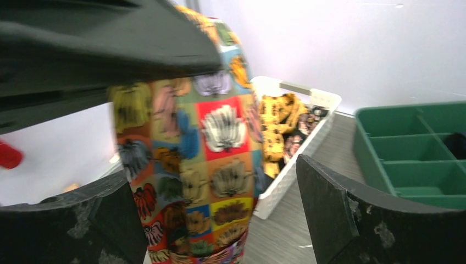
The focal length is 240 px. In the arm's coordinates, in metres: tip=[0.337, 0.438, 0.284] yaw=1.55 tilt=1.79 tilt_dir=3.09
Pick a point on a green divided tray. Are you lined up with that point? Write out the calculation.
Green divided tray: pixel (411, 168)
Spot straight below the gripper: (229, 159)
Gap right in the picture ≈ 0.253 m
Gap up in the picture ≈ 0.151 m (measured in the arm's xy plane; from this camera angle, the point appears below the landing spot)
Picture right, in the arm's axes = (cos(yaw), sin(yaw)) = (cos(1.55), sin(1.55)) = (0.021, 1.000)
Picture up, in the arm's axes = (-sin(yaw), cos(yaw)) = (-1.000, 0.021)
Move = gap right * picture right + gap up * picture up = 0.253 * (0.021, 1.000) + 0.151 * (-1.000, 0.021) = (-0.146, 0.256) m
Goal = tip + move = (0.337, 0.438) + (-0.146, 0.256) = (0.191, 0.694) m
Distance to move = sqrt((-0.146)^2 + 0.256^2) = 0.295 m
Lined up (within 0.02 m)? 0.295 >= 0.02, so no
